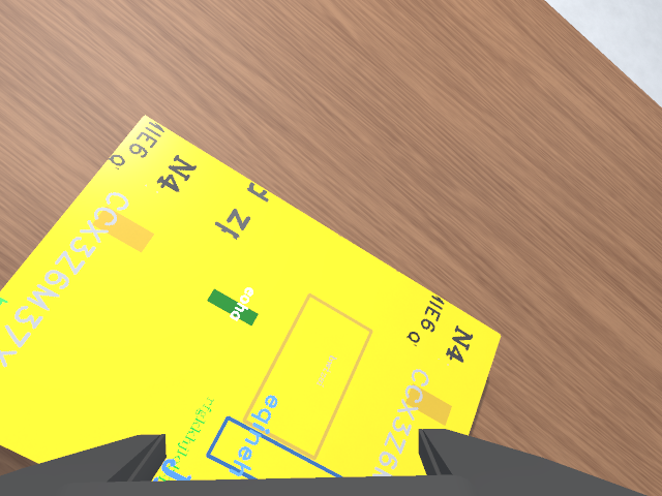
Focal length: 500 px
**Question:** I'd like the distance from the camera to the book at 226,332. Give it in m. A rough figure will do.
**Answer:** 0.20 m

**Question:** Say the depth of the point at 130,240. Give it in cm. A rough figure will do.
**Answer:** 20 cm

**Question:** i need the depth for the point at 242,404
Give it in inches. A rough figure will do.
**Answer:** 8 in

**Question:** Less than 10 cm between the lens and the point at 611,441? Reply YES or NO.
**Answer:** NO

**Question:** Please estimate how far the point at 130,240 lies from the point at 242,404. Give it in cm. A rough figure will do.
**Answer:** 8 cm

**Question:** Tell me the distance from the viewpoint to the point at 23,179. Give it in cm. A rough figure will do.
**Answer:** 21 cm

